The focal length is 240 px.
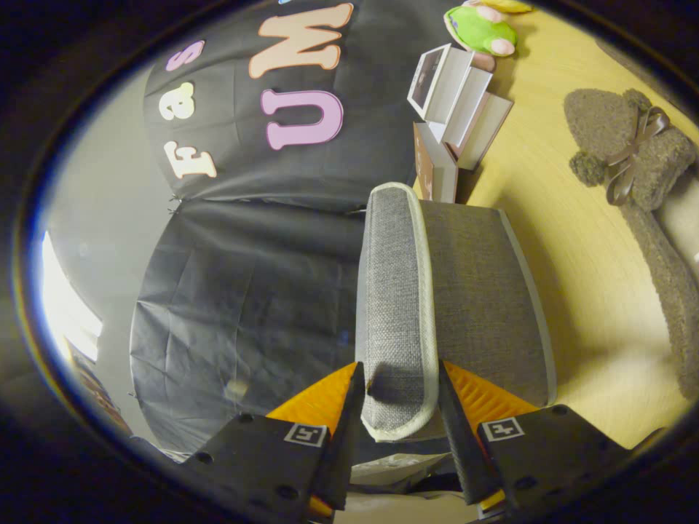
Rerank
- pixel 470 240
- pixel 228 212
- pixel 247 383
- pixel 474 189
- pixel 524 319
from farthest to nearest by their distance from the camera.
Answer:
1. pixel 228 212
2. pixel 247 383
3. pixel 474 189
4. pixel 470 240
5. pixel 524 319

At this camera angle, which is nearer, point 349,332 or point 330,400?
point 330,400

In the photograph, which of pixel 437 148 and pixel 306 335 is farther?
pixel 306 335

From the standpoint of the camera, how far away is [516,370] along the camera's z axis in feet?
0.455

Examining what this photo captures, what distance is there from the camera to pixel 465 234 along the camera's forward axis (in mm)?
218

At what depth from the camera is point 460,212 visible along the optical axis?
238mm

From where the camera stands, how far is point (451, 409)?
79 mm

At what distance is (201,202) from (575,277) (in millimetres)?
1516

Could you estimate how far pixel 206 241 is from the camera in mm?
1021

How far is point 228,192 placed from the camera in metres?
1.104

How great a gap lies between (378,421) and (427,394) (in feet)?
0.122

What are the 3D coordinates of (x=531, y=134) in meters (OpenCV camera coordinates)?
(0.204, -0.186, 0.185)

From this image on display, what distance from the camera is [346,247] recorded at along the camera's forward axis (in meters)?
1.001

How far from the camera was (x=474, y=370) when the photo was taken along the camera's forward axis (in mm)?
142

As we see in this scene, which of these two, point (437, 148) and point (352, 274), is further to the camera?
point (352, 274)

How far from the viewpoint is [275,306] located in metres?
0.851

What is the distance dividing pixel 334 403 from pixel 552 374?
0.193m

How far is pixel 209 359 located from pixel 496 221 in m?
1.015

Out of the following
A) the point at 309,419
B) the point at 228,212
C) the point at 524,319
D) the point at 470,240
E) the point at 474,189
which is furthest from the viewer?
the point at 228,212

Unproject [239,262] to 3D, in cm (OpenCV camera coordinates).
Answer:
(-47.7, -0.3, 95.1)

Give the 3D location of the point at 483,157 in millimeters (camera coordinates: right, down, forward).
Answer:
(200, -196, 302)

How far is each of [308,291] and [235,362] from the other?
42.7 cm
